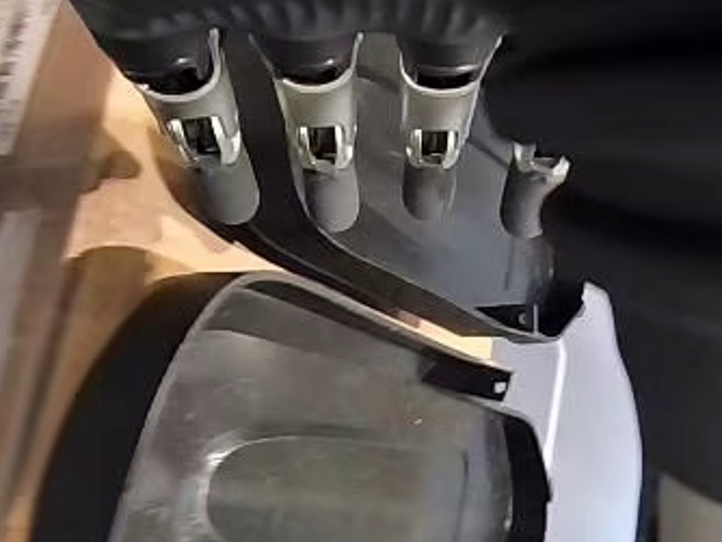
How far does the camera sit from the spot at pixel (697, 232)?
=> Its depth is about 5.5 cm.
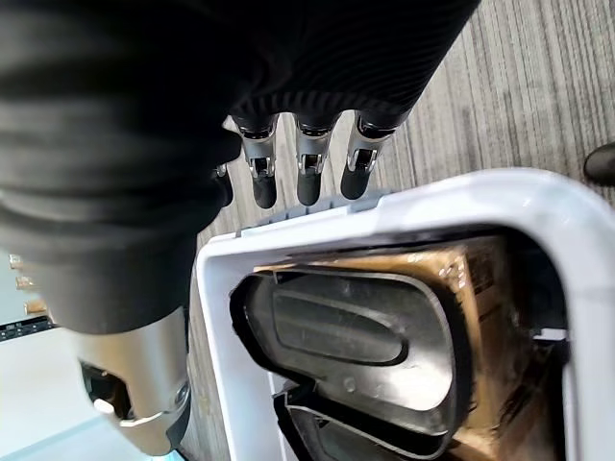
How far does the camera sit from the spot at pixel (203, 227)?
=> Its depth is about 6.8 cm.
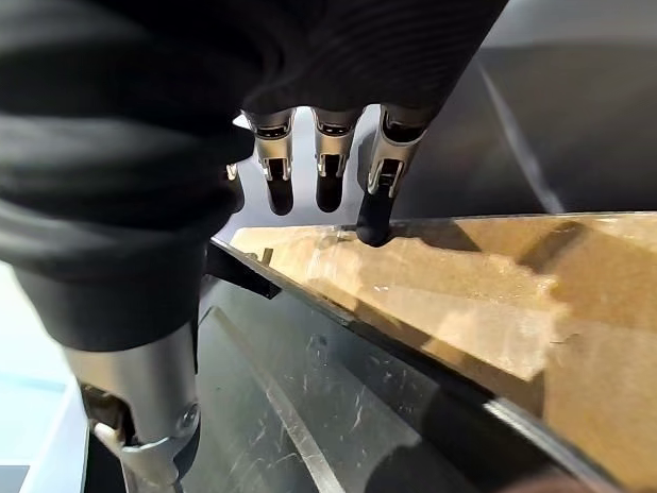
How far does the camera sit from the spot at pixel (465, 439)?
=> Its depth is about 9.2 cm.
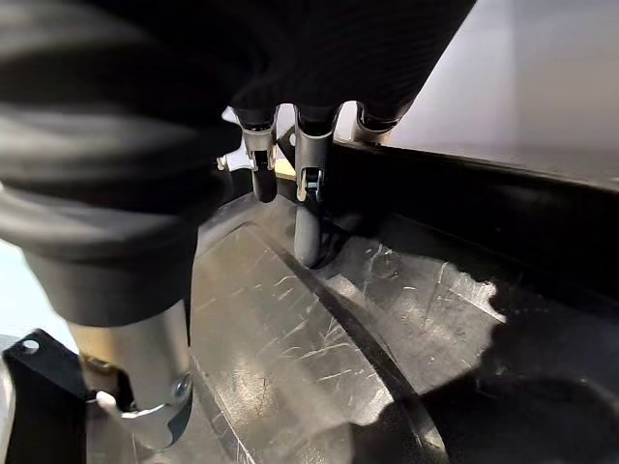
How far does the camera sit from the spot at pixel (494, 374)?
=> Its depth is about 11.6 cm.
